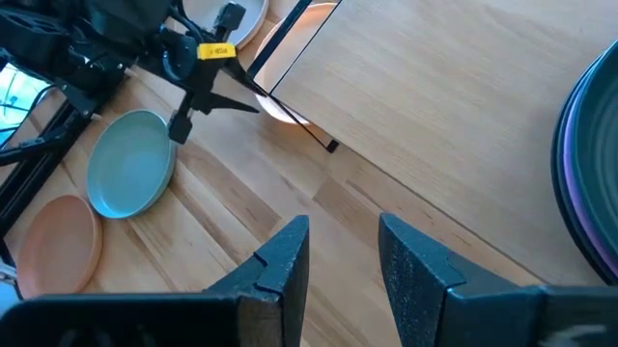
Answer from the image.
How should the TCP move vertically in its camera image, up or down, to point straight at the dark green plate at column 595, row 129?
Up
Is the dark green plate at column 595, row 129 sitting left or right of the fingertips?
Right
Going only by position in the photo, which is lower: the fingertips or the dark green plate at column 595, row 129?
The fingertips
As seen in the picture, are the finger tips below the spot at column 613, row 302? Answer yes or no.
No
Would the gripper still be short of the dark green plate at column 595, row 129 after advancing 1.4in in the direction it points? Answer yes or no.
Yes
